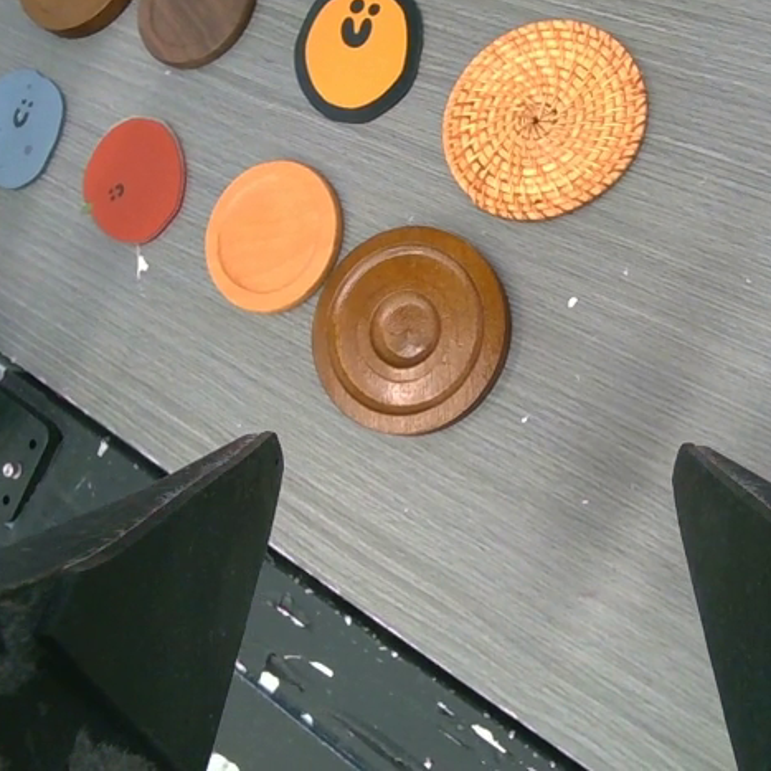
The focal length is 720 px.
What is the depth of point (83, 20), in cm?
47.7
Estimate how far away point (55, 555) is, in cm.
8.5
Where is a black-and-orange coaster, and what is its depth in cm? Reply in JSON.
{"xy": [360, 28], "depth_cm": 41.1}
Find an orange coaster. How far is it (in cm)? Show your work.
Pixel: (273, 235)
Edge pixels: (233, 303), (312, 170)
Size in pixels = sqrt((312 - 233)**2 + (303 - 170)**2) = 155 px
Actual size ~ 8.9 cm
Distance = focal length * actual size / size in pixels = 720 * 8.9 / 155 = 41.3 cm
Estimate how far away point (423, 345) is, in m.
0.37
